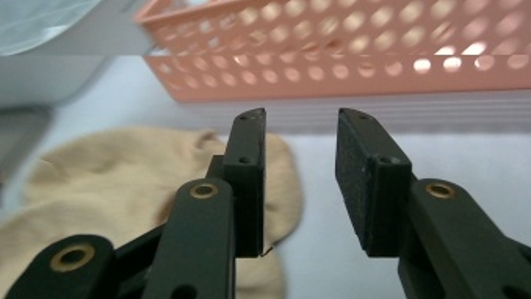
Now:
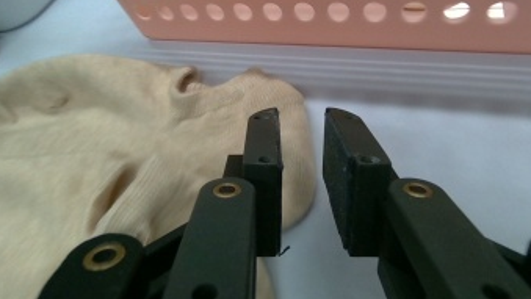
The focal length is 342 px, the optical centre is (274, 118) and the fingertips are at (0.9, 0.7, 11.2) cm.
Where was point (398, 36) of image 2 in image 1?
[400, 84]
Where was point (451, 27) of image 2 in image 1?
[443, 73]
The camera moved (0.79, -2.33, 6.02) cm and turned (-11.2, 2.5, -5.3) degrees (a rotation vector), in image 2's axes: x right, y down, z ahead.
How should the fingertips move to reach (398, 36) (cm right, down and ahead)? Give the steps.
In image 1: (400, 84)
Lens distortion: small
Corrected for the turn = (400, 84) rotated by (11.2, -2.5, 5.3) degrees = (393, 27)
Parallax in y = 27 - 36 = -9 px, too small to triangulate
Depth by eye ≈ 14.6 cm
Right of the camera = (x - centre x) * depth / focal length = (398 - 274) * 14.6 / 342 = 5.3 cm
Down from the camera = (y - centre y) * depth / focal length = (36 - 118) * 14.6 / 342 = -3.5 cm
From the fingertips = (right, down, depth) - fingertips = (5.3, -3.5, 14.6) - (0.9, 0.7, 11.2) = (4.4, -4.2, 3.4) cm
Between the fingers? no
